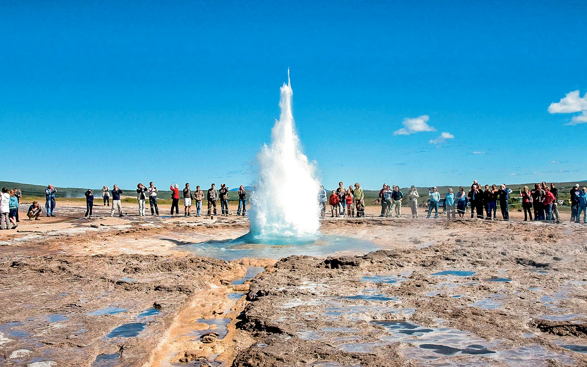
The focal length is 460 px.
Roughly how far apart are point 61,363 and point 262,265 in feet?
21.3

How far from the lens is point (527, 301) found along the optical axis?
259 inches

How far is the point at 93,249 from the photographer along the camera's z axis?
13883 millimetres

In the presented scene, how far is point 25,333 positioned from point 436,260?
8.26 m

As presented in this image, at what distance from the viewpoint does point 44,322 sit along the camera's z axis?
5934 mm

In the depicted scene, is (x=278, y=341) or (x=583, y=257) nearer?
(x=278, y=341)

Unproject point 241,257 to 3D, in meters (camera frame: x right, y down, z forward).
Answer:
(-1.38, 1.96, 12.16)

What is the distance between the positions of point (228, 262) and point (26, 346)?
6035 millimetres

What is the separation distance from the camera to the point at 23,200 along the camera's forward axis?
46.9m

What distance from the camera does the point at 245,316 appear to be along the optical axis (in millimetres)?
6145

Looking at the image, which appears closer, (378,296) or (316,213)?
(378,296)

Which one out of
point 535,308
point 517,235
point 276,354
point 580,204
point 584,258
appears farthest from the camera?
point 580,204

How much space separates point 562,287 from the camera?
24.2 feet

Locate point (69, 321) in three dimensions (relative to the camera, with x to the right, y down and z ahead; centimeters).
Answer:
(-293, 180, 601)

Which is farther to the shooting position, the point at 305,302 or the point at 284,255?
the point at 284,255

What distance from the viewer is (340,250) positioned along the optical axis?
13.3 meters

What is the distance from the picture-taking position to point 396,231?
17.8 meters

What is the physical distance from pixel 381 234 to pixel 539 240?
5.36m

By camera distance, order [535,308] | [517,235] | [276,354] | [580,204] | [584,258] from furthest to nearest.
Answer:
[580,204], [517,235], [584,258], [535,308], [276,354]

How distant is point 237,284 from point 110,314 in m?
2.80

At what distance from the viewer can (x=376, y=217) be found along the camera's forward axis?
22969mm

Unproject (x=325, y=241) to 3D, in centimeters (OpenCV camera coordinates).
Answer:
(103, 189, 1497)

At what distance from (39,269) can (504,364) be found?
354 inches
